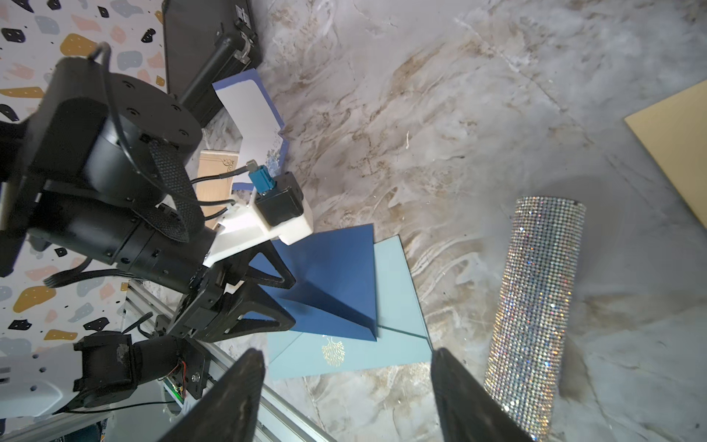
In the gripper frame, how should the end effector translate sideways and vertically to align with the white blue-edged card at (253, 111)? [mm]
144 left, 58 up

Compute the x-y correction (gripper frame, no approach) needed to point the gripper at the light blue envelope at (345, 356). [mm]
5 left, 158 down

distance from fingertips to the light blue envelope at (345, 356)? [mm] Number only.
197

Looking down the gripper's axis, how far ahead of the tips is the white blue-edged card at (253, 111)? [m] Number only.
0.330

